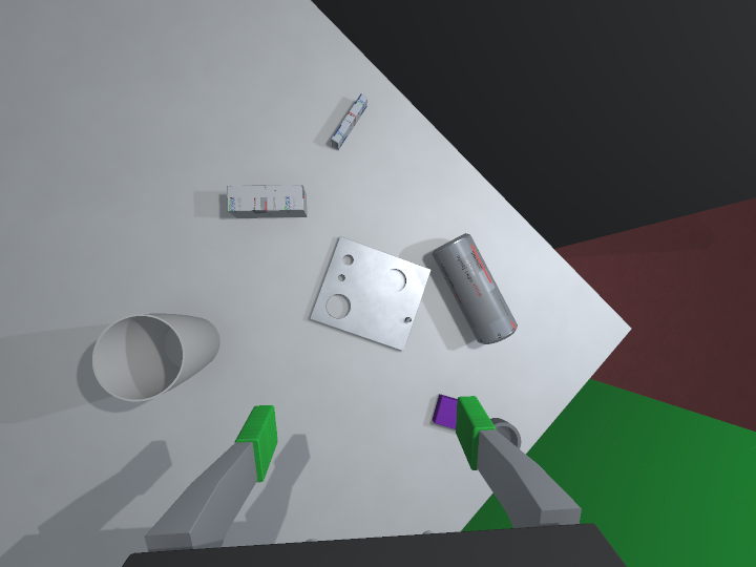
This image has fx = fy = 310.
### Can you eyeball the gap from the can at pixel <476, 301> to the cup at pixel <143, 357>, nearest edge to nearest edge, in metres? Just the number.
0.279

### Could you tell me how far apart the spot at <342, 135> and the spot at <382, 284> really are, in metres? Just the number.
0.196

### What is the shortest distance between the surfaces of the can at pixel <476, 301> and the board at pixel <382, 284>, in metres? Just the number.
0.010

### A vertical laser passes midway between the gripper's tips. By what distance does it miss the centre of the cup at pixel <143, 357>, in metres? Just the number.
0.201

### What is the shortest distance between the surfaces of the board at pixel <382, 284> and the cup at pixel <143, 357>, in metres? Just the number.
0.111

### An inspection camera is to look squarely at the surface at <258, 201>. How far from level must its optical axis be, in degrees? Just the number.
90

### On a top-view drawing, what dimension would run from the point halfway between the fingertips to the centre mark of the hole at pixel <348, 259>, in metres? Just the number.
0.115

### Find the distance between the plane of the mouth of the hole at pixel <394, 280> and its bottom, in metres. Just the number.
0.006

